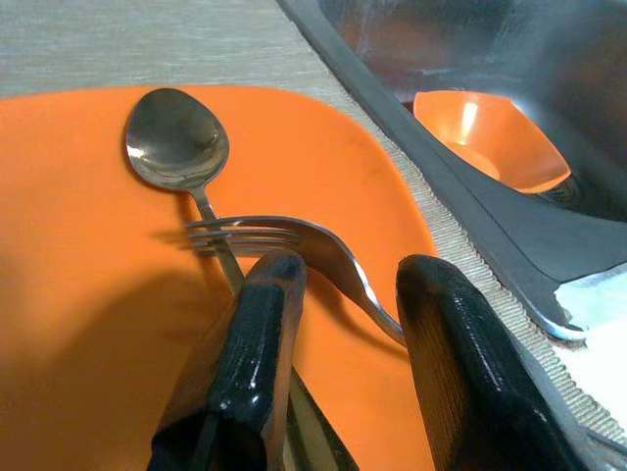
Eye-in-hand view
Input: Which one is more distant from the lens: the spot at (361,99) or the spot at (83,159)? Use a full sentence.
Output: Between the spot at (361,99) and the spot at (83,159), the greater distance from the camera belongs to the spot at (361,99).
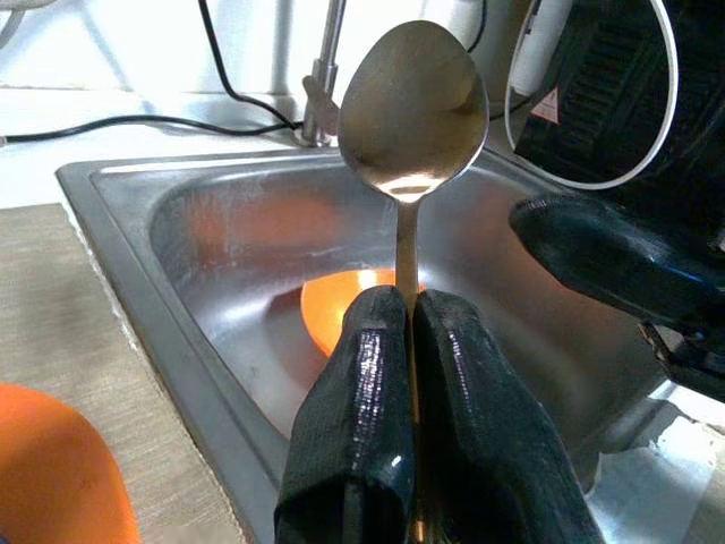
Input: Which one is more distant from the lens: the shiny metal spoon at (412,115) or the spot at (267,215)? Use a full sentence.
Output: Between the shiny metal spoon at (412,115) and the spot at (267,215), the greater distance from the camera belongs to the spot at (267,215).
